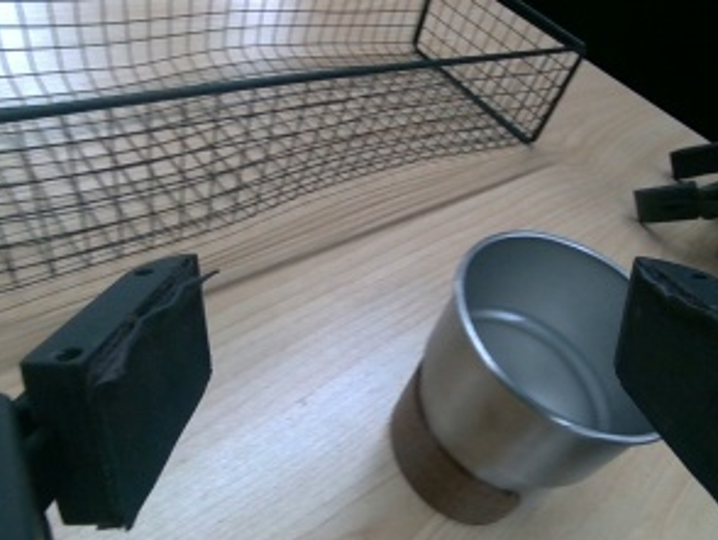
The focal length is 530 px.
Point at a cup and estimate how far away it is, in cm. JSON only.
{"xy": [516, 416], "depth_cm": 14.0}
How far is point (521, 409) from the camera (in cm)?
13.7
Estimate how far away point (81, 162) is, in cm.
26.5
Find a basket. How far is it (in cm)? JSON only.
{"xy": [91, 128], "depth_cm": 28.4}
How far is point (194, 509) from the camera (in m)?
0.175
